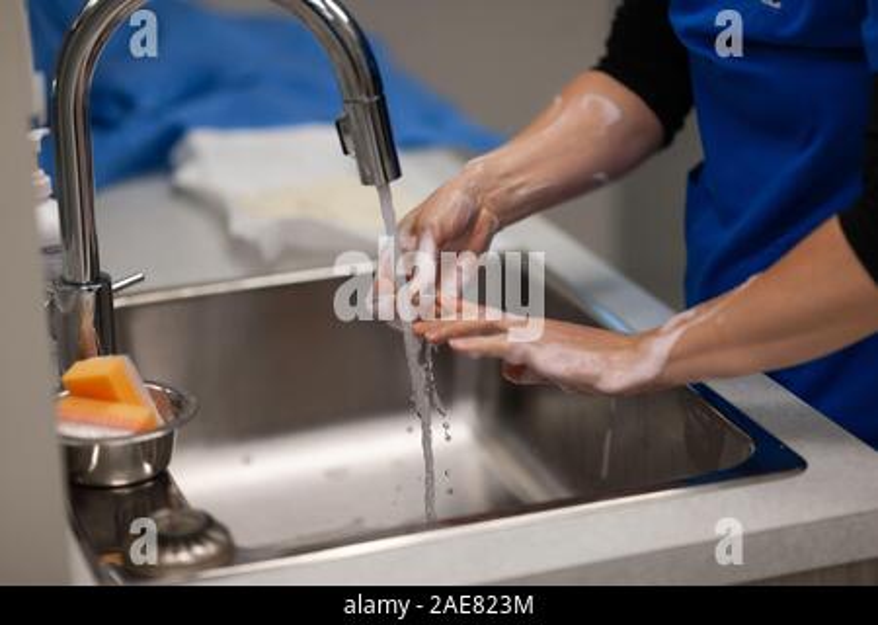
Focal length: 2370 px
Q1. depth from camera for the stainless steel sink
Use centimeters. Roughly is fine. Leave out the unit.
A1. 204

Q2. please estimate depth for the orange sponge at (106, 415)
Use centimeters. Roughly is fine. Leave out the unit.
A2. 167

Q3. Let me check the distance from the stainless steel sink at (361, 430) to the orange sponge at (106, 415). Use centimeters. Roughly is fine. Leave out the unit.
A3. 40

